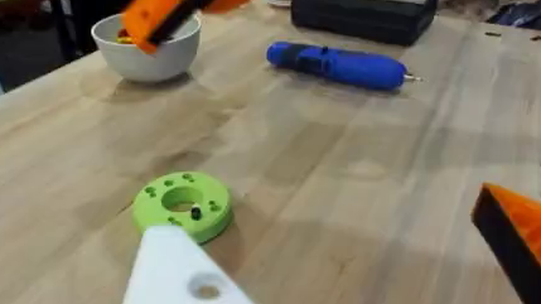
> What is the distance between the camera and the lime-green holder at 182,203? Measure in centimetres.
It's 43.6 cm away.
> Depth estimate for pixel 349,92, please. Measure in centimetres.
About 64.5 cm from the camera.
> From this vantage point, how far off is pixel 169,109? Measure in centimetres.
60.4 cm.
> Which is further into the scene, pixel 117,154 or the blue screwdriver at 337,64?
Farther: the blue screwdriver at 337,64
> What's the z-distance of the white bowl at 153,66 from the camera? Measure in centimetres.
Approximately 61.8 cm.
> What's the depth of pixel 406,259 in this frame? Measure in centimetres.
Around 38.6 cm.
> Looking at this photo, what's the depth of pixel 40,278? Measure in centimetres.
It's 36.4 cm away.
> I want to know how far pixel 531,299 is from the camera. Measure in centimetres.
I'd estimate 16.4 cm.
